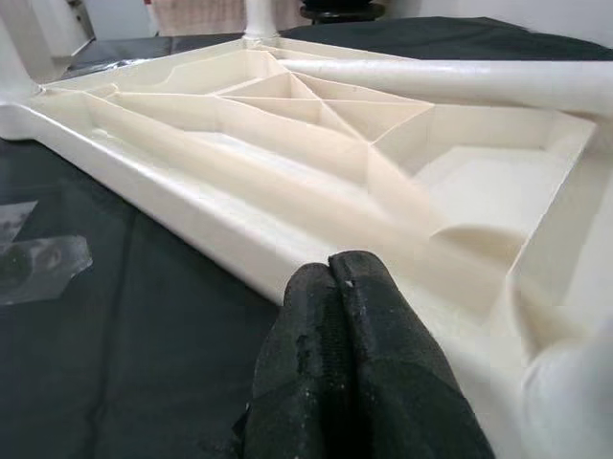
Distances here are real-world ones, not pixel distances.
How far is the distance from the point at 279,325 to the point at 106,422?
132 millimetres

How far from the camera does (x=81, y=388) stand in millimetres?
170

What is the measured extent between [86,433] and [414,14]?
4.032ft

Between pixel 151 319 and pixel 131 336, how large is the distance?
0.040ft

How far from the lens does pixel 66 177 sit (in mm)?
295

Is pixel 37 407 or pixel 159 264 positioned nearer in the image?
pixel 37 407

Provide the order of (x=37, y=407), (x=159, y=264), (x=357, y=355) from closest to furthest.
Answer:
(x=357, y=355), (x=37, y=407), (x=159, y=264)

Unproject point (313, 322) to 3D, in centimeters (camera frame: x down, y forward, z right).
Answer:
(1.6, 6.8, 0.1)

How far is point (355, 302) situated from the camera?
7.2 centimetres

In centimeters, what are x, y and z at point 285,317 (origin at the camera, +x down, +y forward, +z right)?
(1.6, 7.2, -0.4)

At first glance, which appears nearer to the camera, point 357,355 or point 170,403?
point 357,355

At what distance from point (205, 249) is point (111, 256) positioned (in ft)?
0.235

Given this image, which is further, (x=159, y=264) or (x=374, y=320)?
(x=159, y=264)

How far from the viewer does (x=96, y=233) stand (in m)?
0.251

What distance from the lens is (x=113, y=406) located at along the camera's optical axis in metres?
0.163

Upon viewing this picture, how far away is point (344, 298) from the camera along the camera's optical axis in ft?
0.246

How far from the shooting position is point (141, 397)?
16.7cm

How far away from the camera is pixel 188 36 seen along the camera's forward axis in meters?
0.776

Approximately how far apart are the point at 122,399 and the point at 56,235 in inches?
5.32

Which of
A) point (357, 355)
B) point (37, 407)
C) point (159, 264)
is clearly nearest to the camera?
point (357, 355)

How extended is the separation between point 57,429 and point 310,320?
5.83 inches

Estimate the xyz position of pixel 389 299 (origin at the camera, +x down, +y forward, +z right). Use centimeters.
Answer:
(1.3, 7.1, 1.4)

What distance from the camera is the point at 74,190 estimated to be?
284 mm
